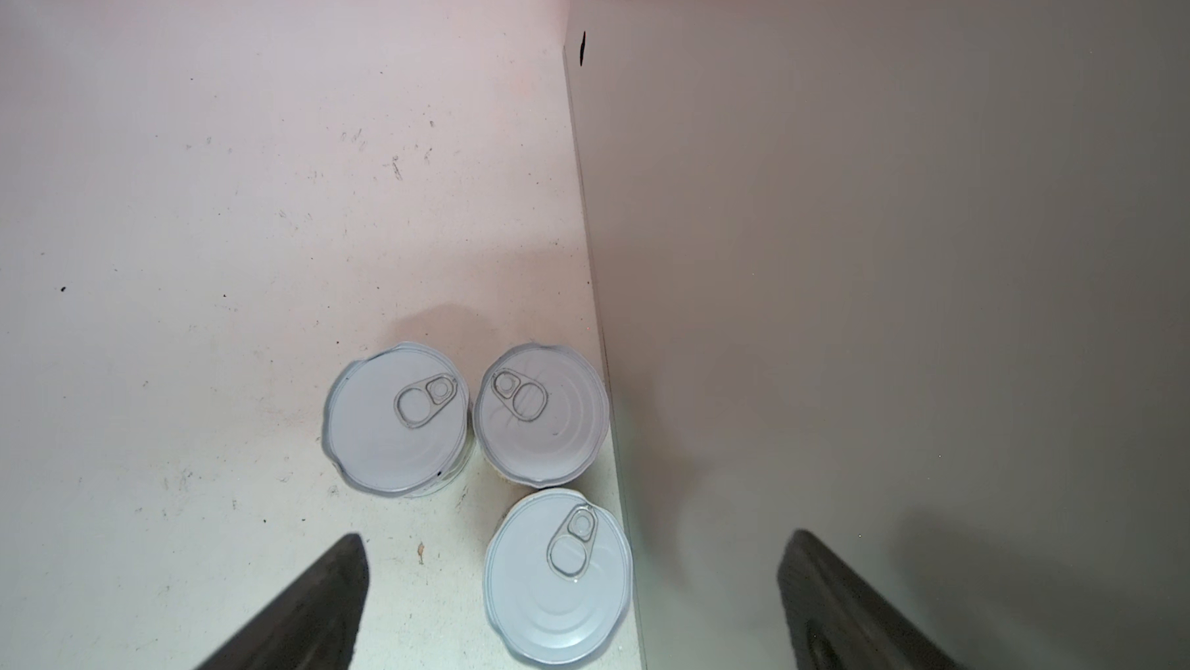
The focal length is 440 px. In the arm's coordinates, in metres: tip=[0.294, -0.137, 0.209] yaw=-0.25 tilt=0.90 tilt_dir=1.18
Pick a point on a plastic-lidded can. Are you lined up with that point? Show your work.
Plastic-lidded can: at (557, 557)
Where the gripper would land, going straight down: (520, 543)
Error right in the picture ≈ 0.019 m
Error up in the picture ≈ -0.005 m
Picture right, in the arm's axes = (cos(yaw), sin(yaw)) = (cos(-0.25), sin(-0.25)) = (0.969, -0.247)
Picture up, in the arm's axes = (-sin(yaw), cos(yaw)) = (0.247, 0.969)
Move = error right * picture right + error up * picture up = 0.019 * (0.969, -0.247) + (-0.005) * (0.247, 0.969) = (0.017, -0.010) m
Goal = tip + move = (0.294, -0.137) + (0.017, -0.010) = (0.311, -0.147) m
Distance to move = sqrt(0.017^2 + (-0.010)^2) = 0.01972 m
Lined up (within 0.02 m)? 0.01972 < 0.02, so yes
